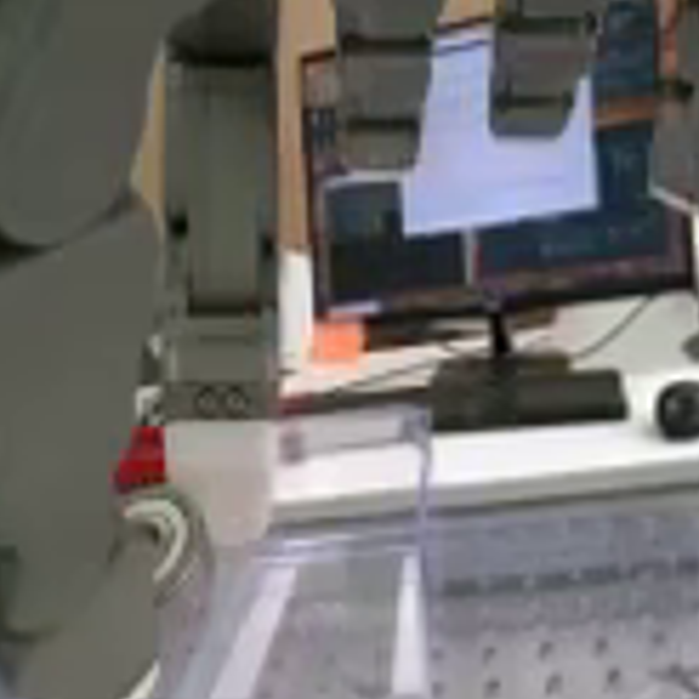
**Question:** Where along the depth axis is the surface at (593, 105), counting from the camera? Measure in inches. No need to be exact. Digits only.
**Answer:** 42

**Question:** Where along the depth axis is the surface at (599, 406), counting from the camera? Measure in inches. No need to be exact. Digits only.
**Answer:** 35

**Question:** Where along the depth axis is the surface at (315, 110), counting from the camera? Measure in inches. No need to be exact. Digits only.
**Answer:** 46

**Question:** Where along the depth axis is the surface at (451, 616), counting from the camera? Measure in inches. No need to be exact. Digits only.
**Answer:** 15

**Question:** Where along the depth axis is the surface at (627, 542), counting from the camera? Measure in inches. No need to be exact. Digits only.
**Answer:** 17

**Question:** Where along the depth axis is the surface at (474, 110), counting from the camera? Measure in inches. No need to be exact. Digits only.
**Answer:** 44

